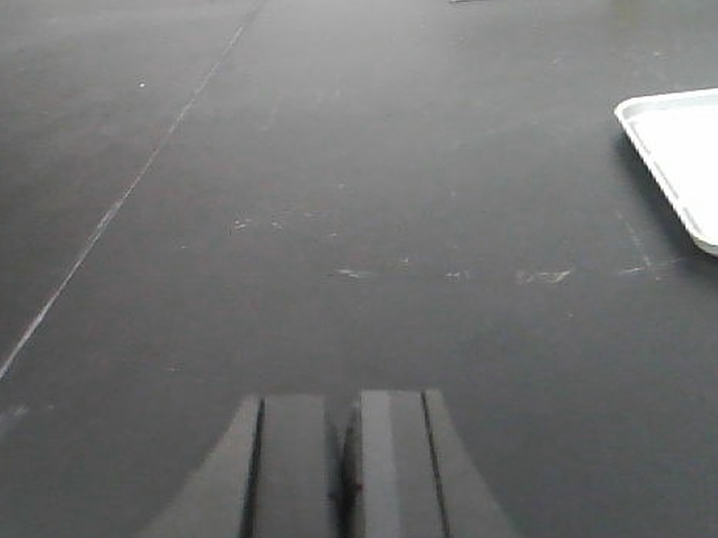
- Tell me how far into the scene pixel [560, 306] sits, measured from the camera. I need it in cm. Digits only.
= 32.0
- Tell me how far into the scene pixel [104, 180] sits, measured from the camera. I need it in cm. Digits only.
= 47.0
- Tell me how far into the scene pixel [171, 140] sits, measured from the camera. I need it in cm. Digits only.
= 50.3
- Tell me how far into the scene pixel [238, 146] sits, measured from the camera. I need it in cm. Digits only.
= 48.3
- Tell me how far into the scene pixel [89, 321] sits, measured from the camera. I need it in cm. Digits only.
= 35.7
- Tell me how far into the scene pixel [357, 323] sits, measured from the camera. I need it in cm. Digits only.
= 33.0
